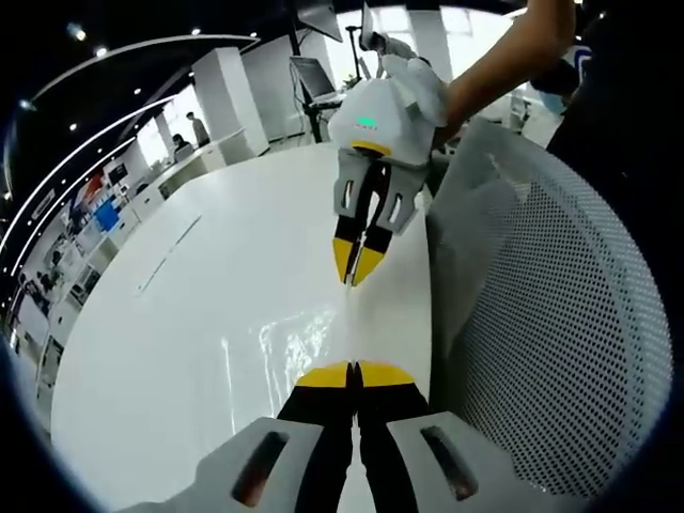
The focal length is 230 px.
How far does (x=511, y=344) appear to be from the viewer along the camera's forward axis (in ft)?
0.41

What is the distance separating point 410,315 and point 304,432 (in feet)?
0.62

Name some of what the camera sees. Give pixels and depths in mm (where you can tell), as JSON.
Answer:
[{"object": "white worktop", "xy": [160, 321], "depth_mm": 282}, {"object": "clear resealable bag", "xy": [305, 337]}]

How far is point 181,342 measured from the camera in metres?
0.24

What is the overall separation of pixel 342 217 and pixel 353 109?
0.354ft

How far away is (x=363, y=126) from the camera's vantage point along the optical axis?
0.396 ft

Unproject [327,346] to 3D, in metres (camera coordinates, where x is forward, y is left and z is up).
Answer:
(0.216, 0.021, -0.090)

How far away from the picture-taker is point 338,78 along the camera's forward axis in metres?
3.37

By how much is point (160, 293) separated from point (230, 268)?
191 millimetres

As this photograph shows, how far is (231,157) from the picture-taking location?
3786 mm

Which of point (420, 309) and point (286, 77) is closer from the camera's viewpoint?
point (420, 309)

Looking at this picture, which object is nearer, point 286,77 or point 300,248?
point 300,248

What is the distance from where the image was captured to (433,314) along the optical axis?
0.749 feet

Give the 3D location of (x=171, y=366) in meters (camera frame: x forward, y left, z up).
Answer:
(0.217, 0.248, -0.152)

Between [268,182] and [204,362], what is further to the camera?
[268,182]

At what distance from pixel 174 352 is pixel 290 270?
0.721ft

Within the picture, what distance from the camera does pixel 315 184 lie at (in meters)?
0.50

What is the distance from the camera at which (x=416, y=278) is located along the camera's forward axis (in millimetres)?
256
